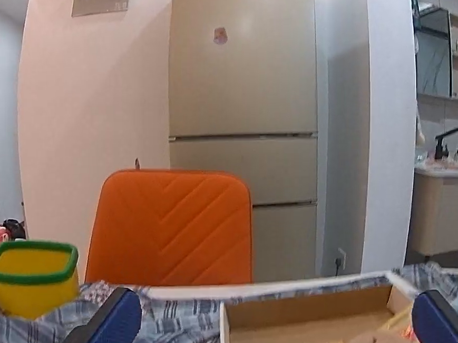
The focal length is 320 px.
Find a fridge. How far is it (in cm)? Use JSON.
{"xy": [242, 91], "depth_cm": 106.0}
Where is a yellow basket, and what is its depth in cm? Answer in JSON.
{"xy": [31, 276], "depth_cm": 31.1}
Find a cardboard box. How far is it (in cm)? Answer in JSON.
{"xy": [327, 317], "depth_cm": 41.1}
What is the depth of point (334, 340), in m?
0.37
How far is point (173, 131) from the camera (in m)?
1.04
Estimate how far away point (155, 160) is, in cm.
151.5
